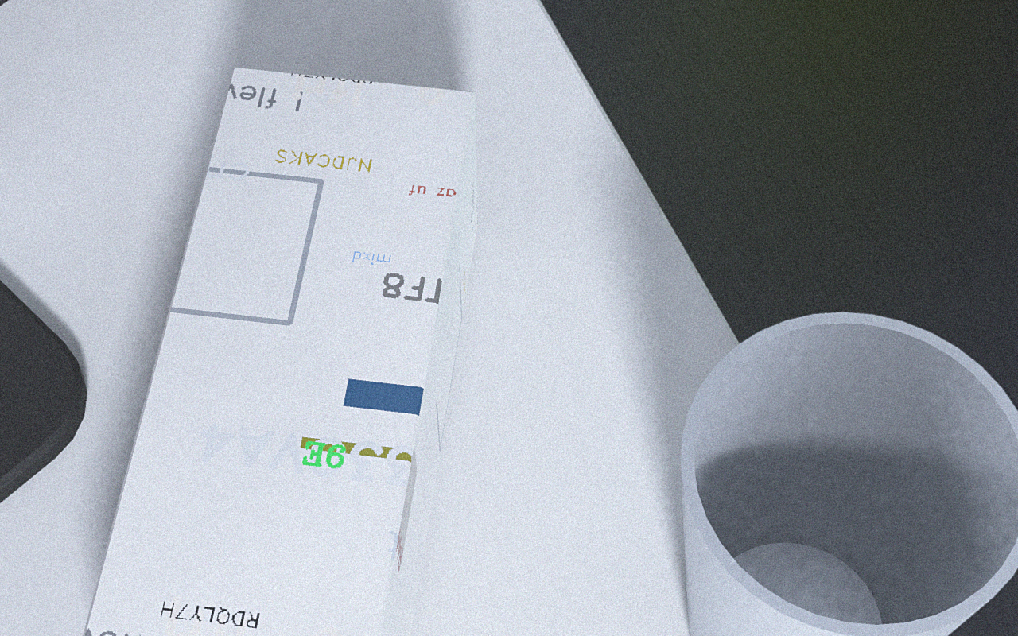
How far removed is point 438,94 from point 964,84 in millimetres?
976

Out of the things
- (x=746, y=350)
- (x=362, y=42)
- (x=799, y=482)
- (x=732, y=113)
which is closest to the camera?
(x=746, y=350)

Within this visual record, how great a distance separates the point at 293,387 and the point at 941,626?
17.3cm

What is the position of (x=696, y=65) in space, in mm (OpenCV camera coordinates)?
(152, -204, 1389)

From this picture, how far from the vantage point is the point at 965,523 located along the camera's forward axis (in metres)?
0.424

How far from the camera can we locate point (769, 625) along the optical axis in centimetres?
38.6

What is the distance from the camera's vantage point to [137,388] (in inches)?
20.62

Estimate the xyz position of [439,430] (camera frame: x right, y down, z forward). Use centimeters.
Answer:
(-2.0, 3.3, 50.1)

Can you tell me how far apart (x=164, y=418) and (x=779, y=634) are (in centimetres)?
16.5

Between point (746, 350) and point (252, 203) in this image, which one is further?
point (252, 203)

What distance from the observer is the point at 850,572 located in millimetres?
490

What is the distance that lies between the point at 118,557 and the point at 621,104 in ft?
3.257

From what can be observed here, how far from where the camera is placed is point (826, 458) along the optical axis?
457mm

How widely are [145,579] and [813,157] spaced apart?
3.281ft

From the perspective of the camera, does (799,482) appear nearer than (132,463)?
No

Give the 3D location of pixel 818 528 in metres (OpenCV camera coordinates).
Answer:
(0.088, 0.059, 0.485)

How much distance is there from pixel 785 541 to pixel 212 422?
16.9 centimetres

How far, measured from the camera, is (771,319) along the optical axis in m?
1.270

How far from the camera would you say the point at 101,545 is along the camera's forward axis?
19.60 inches

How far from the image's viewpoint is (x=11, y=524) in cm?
50.1

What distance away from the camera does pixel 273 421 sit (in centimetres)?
44.0

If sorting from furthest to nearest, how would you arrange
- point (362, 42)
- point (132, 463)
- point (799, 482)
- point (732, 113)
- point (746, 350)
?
1. point (732, 113)
2. point (362, 42)
3. point (799, 482)
4. point (132, 463)
5. point (746, 350)
